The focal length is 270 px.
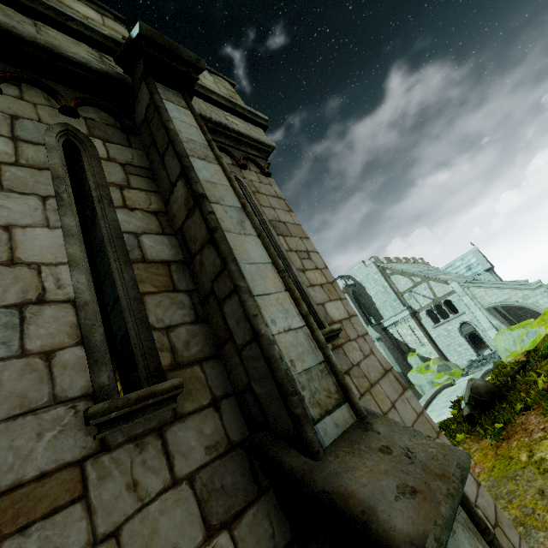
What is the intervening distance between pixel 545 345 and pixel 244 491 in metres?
11.9

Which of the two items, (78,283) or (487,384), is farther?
(487,384)

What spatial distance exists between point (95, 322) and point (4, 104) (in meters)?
2.08

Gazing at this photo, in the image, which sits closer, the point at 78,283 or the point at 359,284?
the point at 78,283

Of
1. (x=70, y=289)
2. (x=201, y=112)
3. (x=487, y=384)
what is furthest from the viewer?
(x=487, y=384)

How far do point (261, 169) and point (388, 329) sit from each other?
30.1 m

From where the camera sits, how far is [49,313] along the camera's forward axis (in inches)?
62.2

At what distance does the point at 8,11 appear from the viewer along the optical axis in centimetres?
262

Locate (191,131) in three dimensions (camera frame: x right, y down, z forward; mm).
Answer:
(-878, -1515, 2912)

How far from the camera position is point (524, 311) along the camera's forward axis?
3048cm

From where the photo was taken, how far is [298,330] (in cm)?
209

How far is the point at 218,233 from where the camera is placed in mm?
2146

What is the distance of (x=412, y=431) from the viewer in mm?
1816

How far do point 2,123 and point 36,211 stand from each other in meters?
0.92

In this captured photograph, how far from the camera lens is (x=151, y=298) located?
202cm

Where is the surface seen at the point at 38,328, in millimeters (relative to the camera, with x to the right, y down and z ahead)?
(-1293, 299, 1508)

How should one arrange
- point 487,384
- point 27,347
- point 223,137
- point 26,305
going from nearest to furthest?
point 27,347, point 26,305, point 223,137, point 487,384

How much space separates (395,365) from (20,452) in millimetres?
29938

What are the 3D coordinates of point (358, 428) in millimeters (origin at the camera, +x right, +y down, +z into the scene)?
(559, 1025, 1817)

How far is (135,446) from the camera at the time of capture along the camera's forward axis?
1.47 meters

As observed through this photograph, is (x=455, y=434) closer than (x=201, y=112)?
No

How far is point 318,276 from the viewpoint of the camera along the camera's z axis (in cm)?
366

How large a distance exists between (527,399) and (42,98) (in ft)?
41.7
